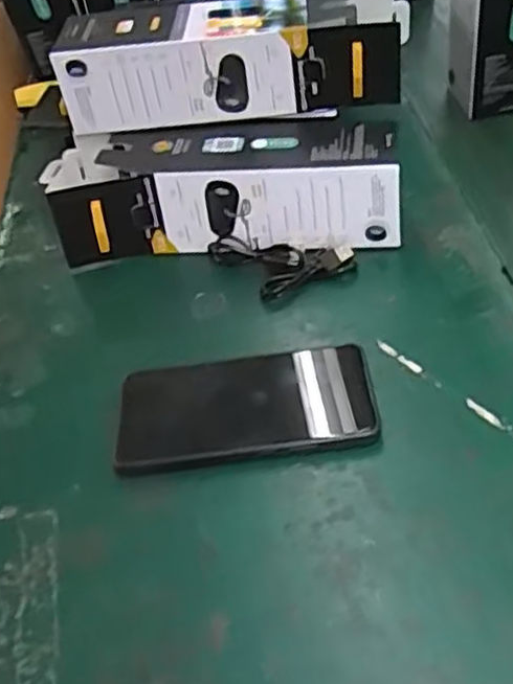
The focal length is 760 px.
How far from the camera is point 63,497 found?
18.70 inches

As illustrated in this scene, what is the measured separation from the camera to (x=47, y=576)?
1.434ft

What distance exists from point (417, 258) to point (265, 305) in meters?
0.124

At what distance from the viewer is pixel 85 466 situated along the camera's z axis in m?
0.483

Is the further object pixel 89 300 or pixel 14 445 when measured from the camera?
pixel 89 300

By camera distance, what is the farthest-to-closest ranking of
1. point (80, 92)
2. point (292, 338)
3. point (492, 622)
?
point (80, 92)
point (292, 338)
point (492, 622)

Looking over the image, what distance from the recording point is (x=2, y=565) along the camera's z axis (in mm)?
449

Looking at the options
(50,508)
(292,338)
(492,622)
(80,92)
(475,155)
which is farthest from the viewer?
(475,155)

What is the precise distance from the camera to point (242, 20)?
571mm

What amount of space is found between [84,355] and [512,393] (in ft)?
0.953

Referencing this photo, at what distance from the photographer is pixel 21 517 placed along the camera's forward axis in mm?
469

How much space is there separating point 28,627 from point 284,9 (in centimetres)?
46.5

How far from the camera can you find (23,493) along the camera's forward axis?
18.90 inches

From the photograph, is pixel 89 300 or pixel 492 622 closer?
pixel 492 622

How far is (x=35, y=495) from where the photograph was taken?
18.80 inches

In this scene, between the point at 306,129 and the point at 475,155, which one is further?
the point at 475,155

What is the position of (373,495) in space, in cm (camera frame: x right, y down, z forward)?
(6.8, 8.8, 45.0)

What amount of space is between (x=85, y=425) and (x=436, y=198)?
1.111ft

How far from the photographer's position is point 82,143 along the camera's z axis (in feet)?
2.050

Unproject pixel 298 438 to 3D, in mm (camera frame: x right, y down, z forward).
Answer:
(26, 58, 465)

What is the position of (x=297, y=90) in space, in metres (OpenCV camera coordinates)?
(0.033, -0.200, 0.588)

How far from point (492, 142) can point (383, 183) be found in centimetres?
22.0

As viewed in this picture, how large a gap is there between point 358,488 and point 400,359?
4.00 inches
